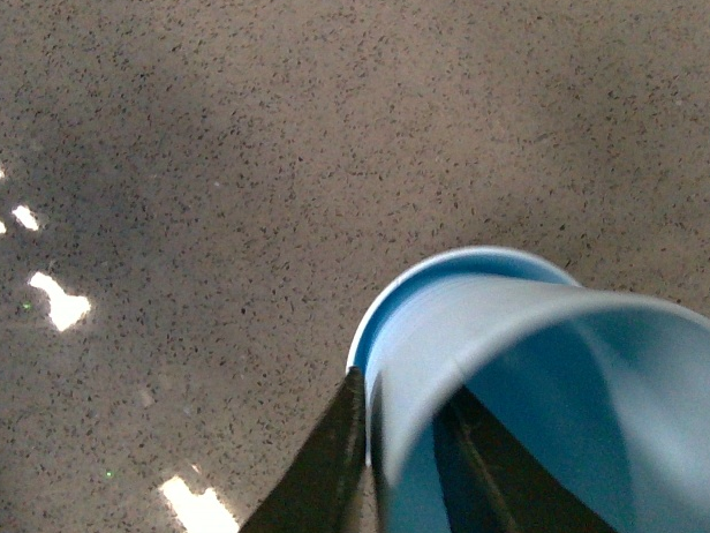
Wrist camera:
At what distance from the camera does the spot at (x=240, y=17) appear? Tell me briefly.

It's 24.8 cm away.

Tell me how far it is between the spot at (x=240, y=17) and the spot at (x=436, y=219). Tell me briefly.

Around 15.3 cm.

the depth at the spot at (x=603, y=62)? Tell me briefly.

It's about 23.2 cm away.

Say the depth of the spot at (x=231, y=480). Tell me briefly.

Maybe 20.2 cm.

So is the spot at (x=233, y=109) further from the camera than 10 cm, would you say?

Yes.

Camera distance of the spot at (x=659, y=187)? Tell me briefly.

It's about 21.7 cm away.

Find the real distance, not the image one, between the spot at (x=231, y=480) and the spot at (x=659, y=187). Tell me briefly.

About 24.1 cm, straight-line.

